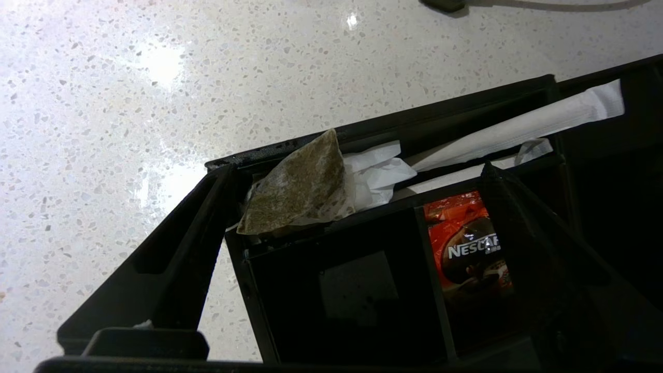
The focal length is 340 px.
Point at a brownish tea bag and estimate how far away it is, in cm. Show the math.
Location: (302, 196)
Edges: (249, 198), (344, 171)
Span in the image = √((344 - 249)² + (198 - 171)²) = 99 px
Real span ≈ 3.7 cm
Distance = focal length × real span / span in the image = 340 × 3.7 / 99 = 12.7 cm
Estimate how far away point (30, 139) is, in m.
0.203
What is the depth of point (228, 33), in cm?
22.6
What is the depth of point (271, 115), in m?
0.228
